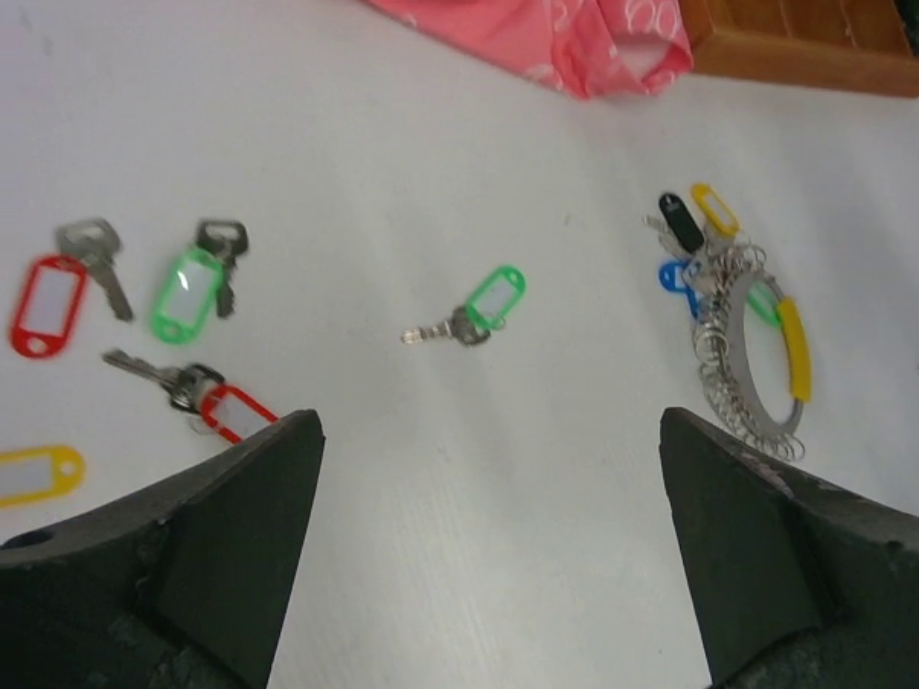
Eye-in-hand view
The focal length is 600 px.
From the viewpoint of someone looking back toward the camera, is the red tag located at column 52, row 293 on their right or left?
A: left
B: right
B: right
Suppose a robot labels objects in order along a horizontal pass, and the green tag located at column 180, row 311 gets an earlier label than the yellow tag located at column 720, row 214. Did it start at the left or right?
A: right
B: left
B: left
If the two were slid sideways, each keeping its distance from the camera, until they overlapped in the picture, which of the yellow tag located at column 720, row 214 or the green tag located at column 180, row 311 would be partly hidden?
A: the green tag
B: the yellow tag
B: the yellow tag
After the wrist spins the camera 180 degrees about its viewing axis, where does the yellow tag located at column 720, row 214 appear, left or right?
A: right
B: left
B: left
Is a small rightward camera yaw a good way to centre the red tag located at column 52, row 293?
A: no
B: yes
A: no
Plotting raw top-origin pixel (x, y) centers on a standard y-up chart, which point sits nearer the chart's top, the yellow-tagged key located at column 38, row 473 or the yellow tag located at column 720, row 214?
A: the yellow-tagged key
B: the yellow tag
A: the yellow-tagged key
